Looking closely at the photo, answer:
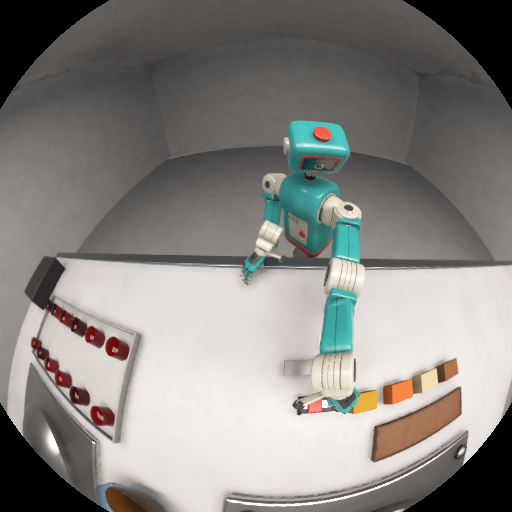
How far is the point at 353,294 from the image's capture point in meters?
0.300

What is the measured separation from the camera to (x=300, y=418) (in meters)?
0.305

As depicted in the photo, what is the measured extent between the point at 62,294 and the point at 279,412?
126.7 centimetres

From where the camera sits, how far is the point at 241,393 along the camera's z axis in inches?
14.40

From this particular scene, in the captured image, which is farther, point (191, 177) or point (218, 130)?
point (218, 130)

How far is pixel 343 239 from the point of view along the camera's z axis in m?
0.387

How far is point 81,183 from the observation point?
7.041 feet

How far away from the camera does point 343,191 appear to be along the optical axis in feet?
8.586

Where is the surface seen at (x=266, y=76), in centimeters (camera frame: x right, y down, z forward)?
(29.9, -510.7, 320.4)

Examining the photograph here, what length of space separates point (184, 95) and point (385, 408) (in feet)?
22.740

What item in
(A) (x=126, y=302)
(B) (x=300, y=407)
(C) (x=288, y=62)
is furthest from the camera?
(C) (x=288, y=62)

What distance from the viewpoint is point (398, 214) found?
2164mm

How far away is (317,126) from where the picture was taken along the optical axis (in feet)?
1.084

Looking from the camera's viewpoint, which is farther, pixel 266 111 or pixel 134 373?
pixel 266 111

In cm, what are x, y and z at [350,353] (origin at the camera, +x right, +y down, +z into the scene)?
(12.7, 13.1, 19.1)

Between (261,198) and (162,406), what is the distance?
2.597 metres

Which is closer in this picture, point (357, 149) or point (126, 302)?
point (126, 302)

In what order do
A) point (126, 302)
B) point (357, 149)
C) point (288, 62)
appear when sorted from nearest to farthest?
point (126, 302) → point (288, 62) → point (357, 149)

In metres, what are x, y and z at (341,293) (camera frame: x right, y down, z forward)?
(0.161, 0.070, 0.303)

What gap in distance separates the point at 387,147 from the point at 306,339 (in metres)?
7.019

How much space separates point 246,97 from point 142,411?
620.7 centimetres

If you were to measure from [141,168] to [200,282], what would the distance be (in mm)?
5293

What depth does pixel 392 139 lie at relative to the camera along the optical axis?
387.2cm
